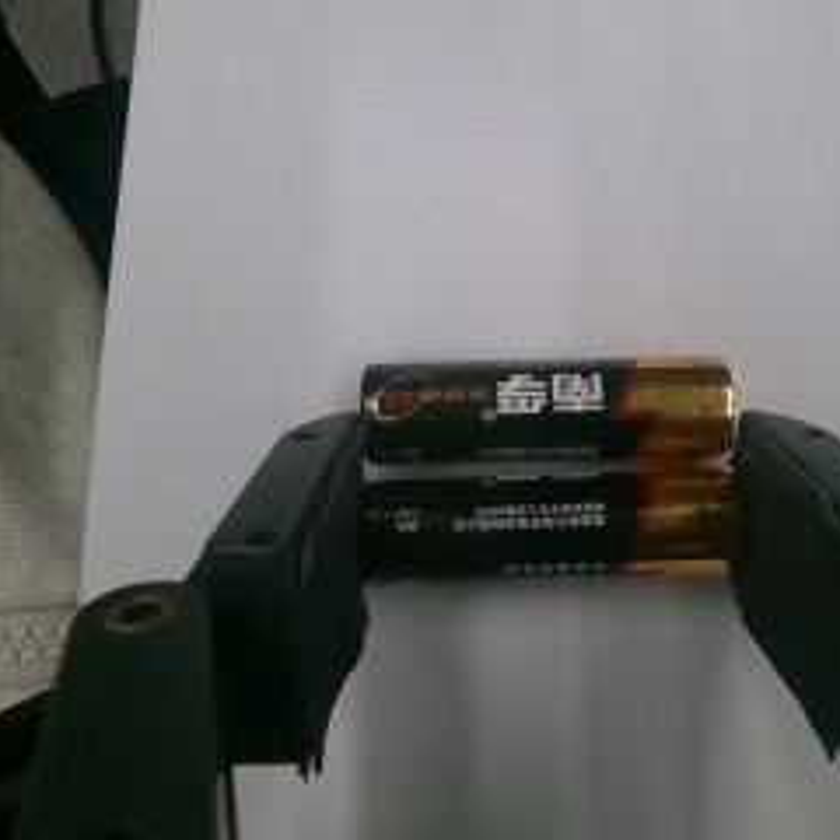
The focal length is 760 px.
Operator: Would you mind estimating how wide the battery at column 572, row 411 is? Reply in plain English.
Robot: Best guess: 1.1 cm.
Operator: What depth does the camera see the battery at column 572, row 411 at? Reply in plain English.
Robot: The depth is 8.8 cm.
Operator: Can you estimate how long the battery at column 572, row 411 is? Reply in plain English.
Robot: 4.2 cm, roughly.
